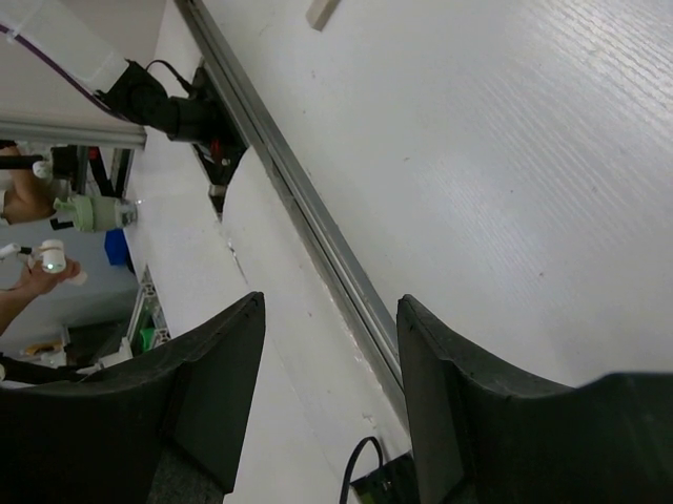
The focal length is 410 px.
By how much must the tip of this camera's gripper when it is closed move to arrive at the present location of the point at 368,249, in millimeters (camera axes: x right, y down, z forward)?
(28, -19, 246)

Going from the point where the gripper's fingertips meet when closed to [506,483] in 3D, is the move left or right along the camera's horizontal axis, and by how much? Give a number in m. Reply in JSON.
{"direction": "right", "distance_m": 0.028}

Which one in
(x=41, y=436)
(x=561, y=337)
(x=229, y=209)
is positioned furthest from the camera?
(x=229, y=209)

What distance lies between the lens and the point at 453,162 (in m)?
0.32

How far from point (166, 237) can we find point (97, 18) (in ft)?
1.30

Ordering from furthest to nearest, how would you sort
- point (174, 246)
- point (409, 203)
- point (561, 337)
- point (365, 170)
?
1. point (174, 246)
2. point (365, 170)
3. point (409, 203)
4. point (561, 337)

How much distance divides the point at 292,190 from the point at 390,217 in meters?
0.16

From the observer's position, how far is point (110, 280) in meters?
2.80

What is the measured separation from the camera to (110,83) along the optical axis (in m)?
0.49

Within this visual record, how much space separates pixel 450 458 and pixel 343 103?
1.244 feet

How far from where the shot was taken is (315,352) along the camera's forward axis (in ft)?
1.52

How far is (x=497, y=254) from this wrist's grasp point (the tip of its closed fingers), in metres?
0.19

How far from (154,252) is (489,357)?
3.023 feet

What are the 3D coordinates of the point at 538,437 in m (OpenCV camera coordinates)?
(0.022, 0.021, 0.046)

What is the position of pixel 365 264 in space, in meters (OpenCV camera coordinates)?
(0.019, 0.015, 0.400)

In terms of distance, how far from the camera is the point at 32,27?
1.422 feet

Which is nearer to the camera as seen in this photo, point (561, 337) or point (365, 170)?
point (561, 337)

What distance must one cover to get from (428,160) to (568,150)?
108 mm

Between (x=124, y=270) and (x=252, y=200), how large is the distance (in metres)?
2.70

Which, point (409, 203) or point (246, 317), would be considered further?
point (409, 203)

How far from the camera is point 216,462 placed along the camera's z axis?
96 mm

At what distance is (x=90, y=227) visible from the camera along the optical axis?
90.3 centimetres

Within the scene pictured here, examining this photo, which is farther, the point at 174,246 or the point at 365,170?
the point at 174,246

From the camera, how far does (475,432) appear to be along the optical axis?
0.06m

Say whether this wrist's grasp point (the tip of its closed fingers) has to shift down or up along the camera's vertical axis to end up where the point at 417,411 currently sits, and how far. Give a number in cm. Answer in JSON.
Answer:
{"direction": "down", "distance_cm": 2.2}

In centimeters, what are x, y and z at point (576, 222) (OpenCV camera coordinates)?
(14.3, -1.7, 25.4)

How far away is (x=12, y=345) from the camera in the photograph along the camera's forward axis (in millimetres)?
2565
